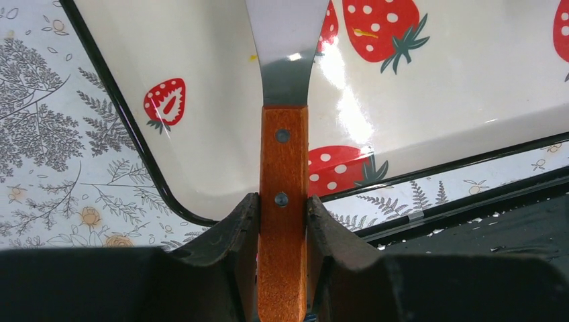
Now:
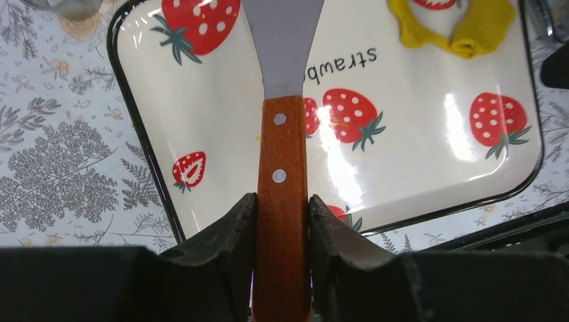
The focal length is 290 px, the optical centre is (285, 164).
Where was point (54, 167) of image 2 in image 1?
out of view
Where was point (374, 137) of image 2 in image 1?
[411, 52]
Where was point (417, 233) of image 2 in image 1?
[455, 180]
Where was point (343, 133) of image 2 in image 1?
[370, 48]
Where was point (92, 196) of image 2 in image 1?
[50, 139]
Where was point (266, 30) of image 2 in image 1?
out of view
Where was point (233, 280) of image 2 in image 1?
on the gripper
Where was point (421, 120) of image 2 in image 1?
[482, 26]
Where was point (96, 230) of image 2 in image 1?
[65, 180]
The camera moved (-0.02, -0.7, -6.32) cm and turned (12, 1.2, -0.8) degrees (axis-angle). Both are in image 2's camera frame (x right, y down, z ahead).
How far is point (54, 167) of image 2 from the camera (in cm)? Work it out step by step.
Same point in image 1: out of view, so can't triangulate
Depth ≈ 29.3 cm
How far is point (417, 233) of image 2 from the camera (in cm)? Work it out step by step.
Same point in image 1: (455, 180)
Lens distortion: small
With the camera's turn undone = (455, 180) rotated by (-12, -1.2, 0.8) degrees = (452, 244)
Disparity in x = 452 - 417 = 35 px
Pixels from centre = 452 - 285 = 167 px
Depth = (focal length × move right - pixels from centre × move ahead) / disparity = (290 × (-0.02) - 167 × (-6.32)) / 35 = (-5.8 - (-1055.44)) / 35 = 1049.64 / 35 = 30.0 cm
